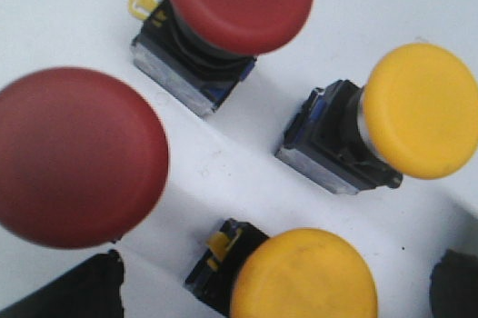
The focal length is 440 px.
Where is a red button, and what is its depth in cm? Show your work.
Pixel: (80, 149)
Edge pixels: (79, 68), (79, 246)
Size in pixels = 246 − 68 = 178 px
Physical size ≈ 3.8 cm
Depth = focal length × physical size ÷ size in pixels = 440 × 3.8 ÷ 178 = 9.4 cm
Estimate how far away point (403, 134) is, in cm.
12.0
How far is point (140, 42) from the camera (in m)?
0.145
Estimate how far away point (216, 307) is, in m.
0.144
